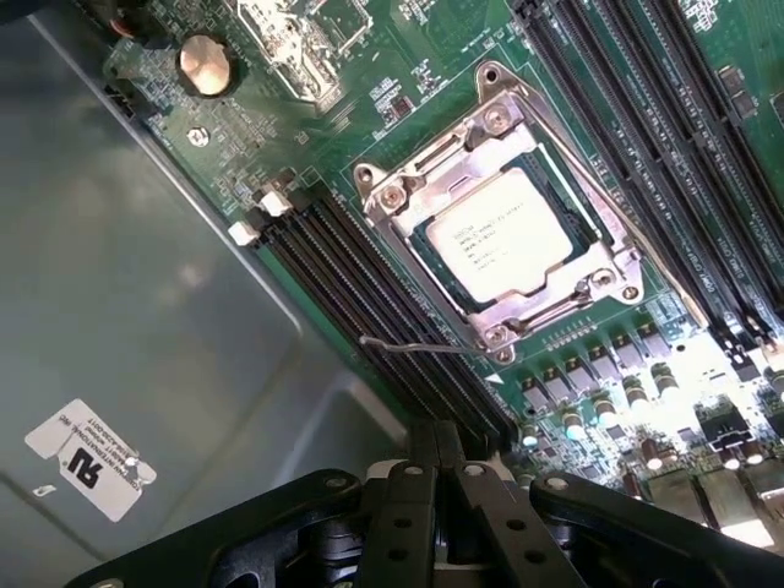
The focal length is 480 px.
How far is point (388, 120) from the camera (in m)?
0.172
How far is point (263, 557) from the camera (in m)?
0.087
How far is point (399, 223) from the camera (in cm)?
18.0
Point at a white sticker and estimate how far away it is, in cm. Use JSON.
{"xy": [96, 459], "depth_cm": 12.2}
